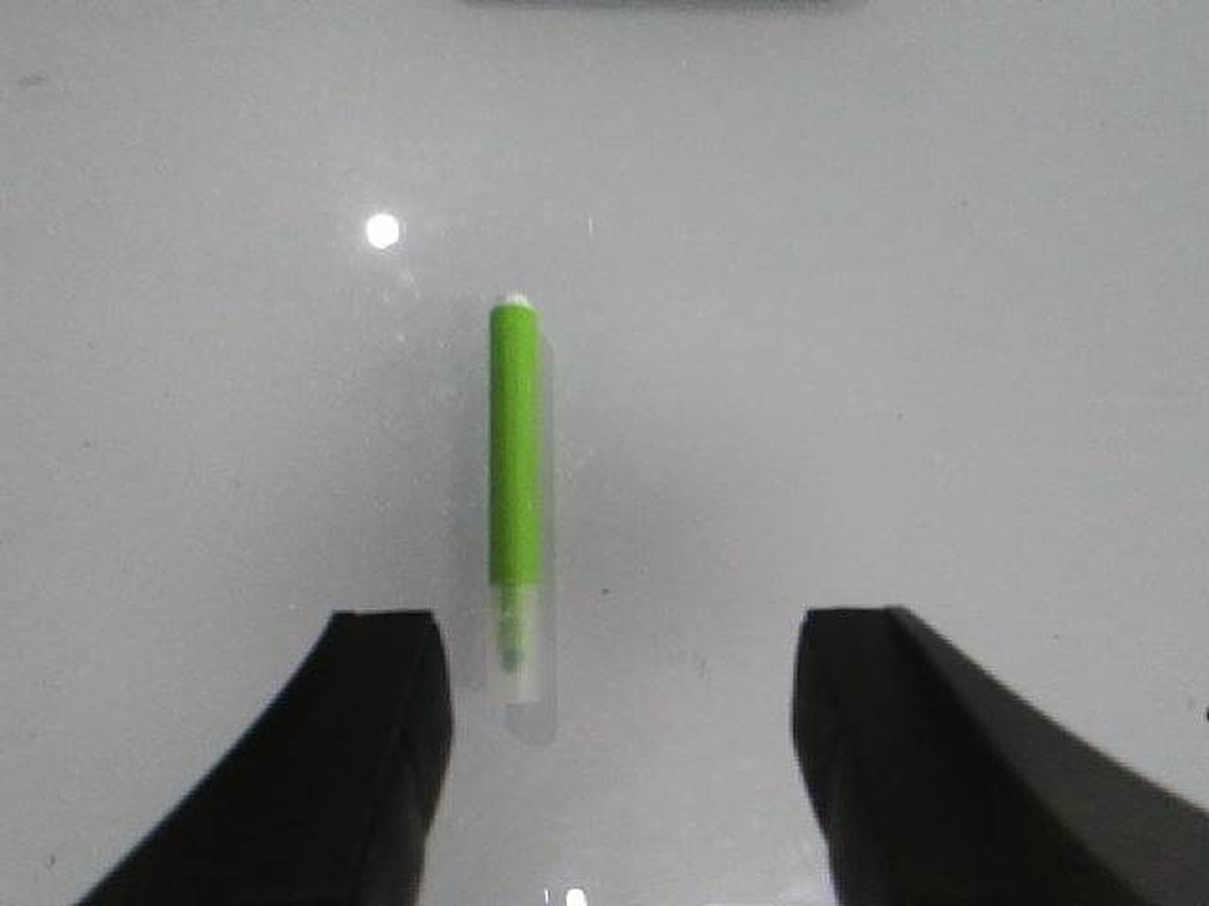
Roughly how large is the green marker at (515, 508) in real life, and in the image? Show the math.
Physical span ≈ 12.3 cm
Edge pixels: (515, 295), (515, 672)
Span in the image = 672 - 295 = 377 px
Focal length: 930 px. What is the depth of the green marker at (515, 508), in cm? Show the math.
Depth = focal length * physical span / span in the image = 930 * 12.3 / 377 = 30.3 cm
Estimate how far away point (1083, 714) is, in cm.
28.1
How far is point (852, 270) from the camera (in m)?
0.324
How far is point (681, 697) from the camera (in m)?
0.286
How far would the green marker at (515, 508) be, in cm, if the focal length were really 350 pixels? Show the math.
Depth = focal length * physical span / span in the image = 350 * 12.3 / 377 = 11.4 cm
